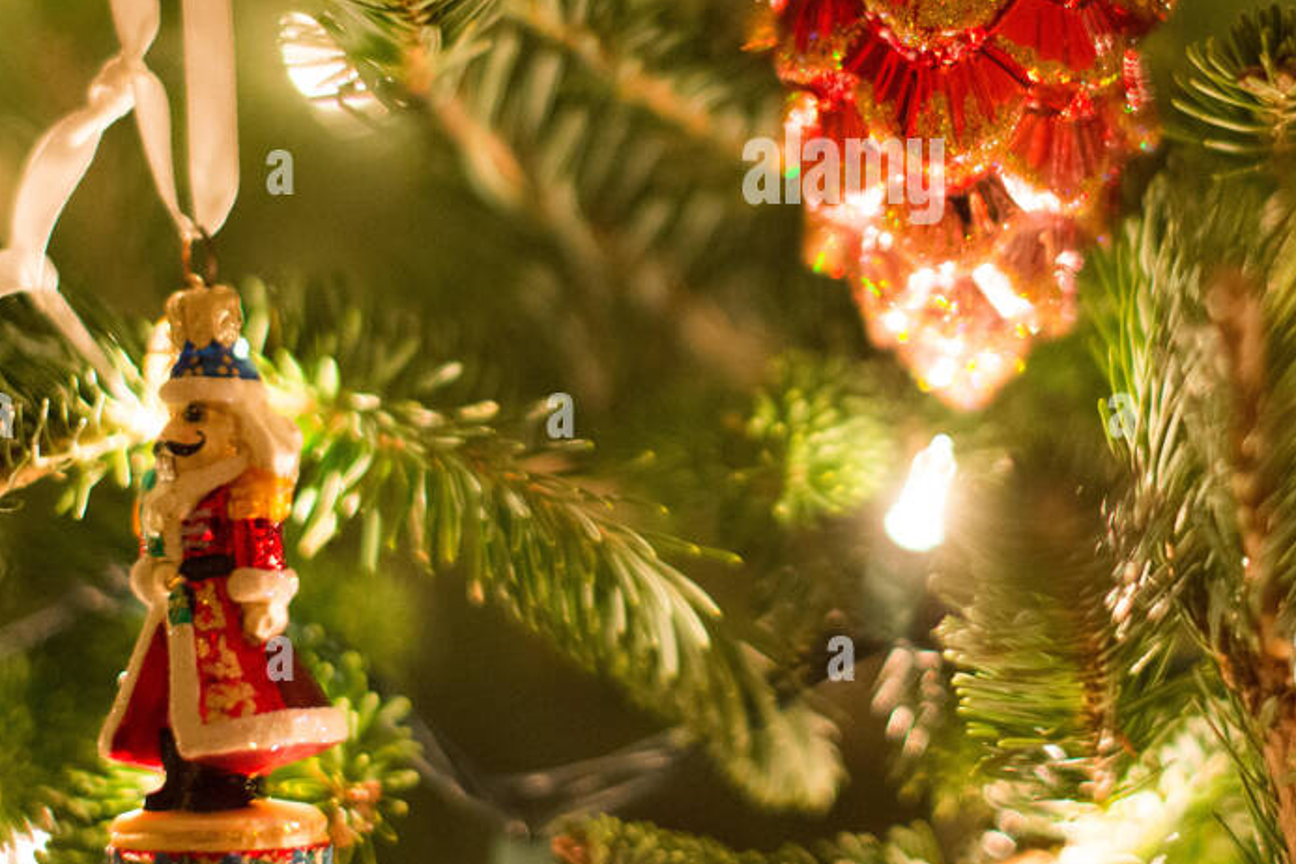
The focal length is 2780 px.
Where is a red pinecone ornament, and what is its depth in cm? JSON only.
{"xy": [965, 30], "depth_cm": 35.7}
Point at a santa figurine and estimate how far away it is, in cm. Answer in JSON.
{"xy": [217, 664], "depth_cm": 35.6}
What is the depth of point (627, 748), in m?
0.477
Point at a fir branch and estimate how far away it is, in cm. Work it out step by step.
Pixel: (533, 541)
Endpoints: (275, 318), (835, 784)
Size in pixels = √((835 − 275)² + (784 − 318)²) = 729 px
Actual size ≈ 9.9 cm
Depth = focal length × actual size ÷ size in pixels = 2780 × 9.9 ÷ 729 = 37.8 cm
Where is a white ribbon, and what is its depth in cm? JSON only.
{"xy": [144, 23], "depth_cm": 37.3}
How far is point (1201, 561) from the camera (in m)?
0.360
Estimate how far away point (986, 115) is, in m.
0.360
